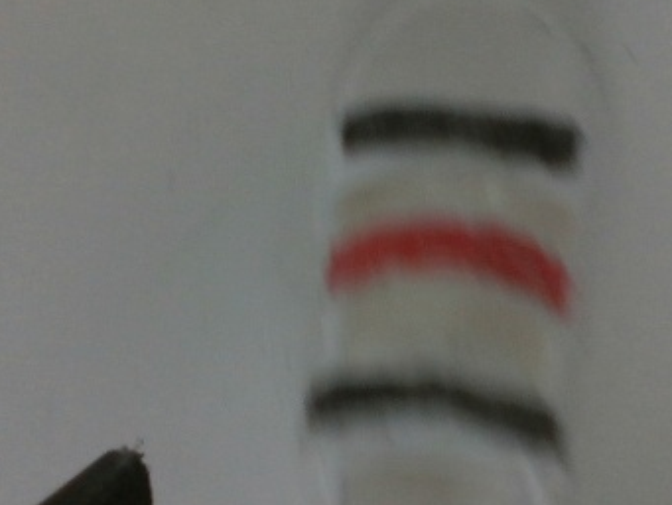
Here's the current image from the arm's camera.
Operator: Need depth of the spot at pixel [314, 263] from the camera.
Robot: 18.1 cm.
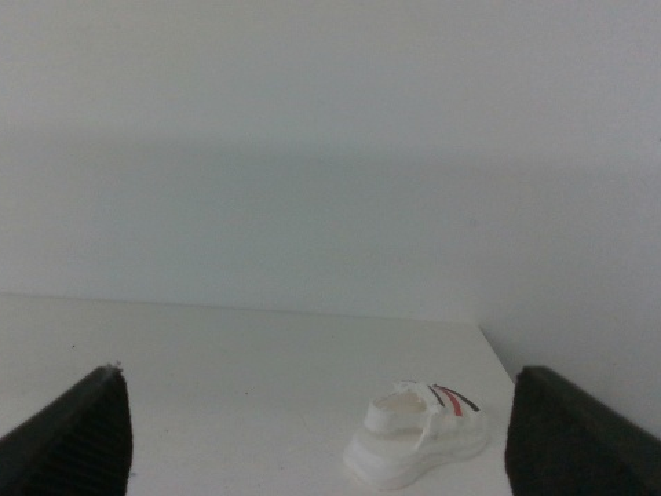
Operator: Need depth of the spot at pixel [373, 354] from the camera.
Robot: 59.3 cm.
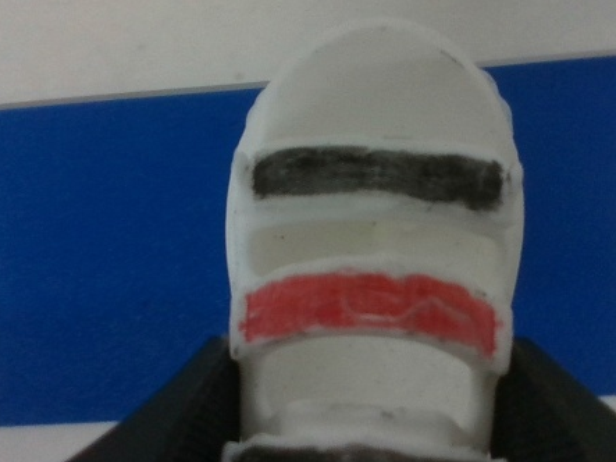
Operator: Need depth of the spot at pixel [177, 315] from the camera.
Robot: 19.0 cm.
